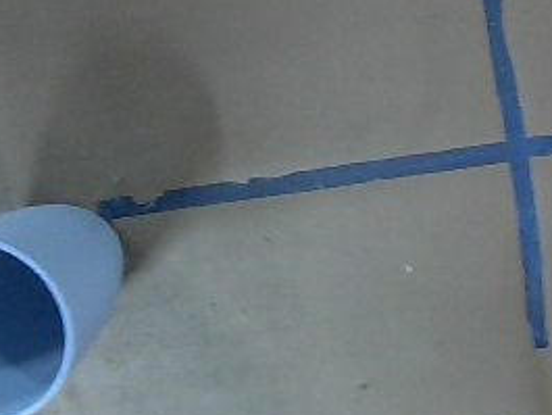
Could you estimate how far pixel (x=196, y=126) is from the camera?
47.4 cm.
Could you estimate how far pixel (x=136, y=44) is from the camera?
46.9 cm.
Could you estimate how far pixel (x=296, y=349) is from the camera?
49.5 cm.
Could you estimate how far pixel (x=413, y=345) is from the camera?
48.3 cm.
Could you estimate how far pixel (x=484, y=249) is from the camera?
46.4 cm.
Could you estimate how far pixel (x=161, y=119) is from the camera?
47.7 cm.
